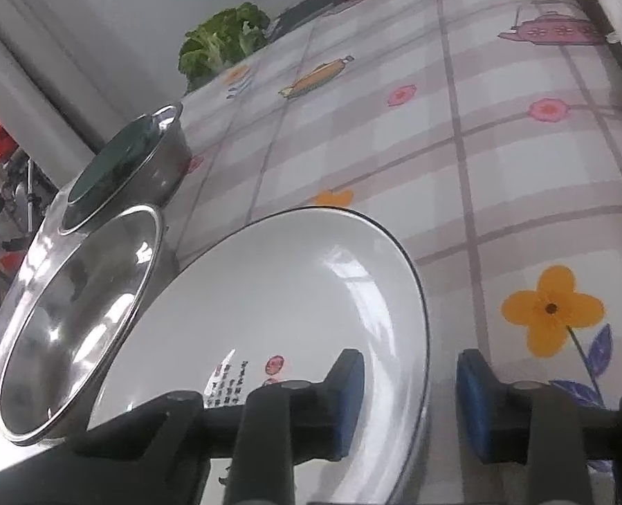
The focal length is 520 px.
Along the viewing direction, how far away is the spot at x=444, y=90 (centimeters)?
29.3
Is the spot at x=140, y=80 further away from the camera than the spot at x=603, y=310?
Yep.
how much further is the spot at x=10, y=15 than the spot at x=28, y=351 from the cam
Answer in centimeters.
115.5
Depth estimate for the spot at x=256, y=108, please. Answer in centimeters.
46.9
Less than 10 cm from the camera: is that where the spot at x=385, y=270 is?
Nope.
